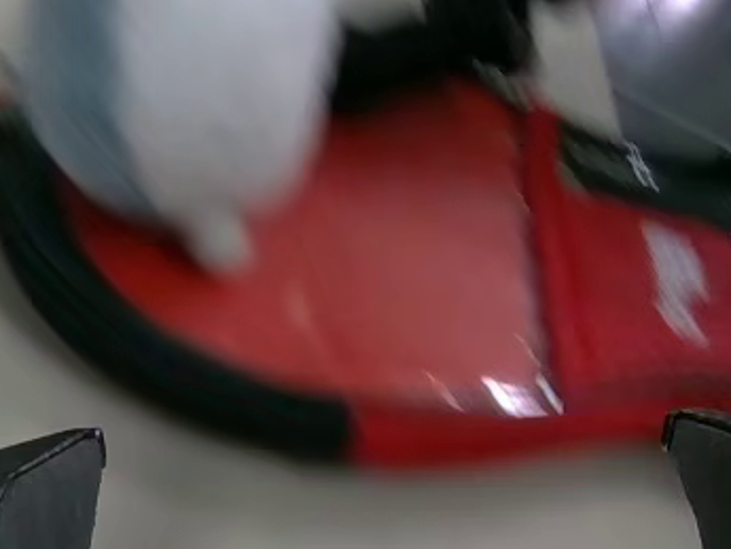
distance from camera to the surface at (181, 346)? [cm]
The camera is 18.1 centimeters from the surface at (181, 346).
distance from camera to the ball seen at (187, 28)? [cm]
The camera is 15.9 centimeters from the ball seen at (187, 28).
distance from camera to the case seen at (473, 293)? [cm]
The camera is 22.4 centimeters from the case seen at (473, 293).
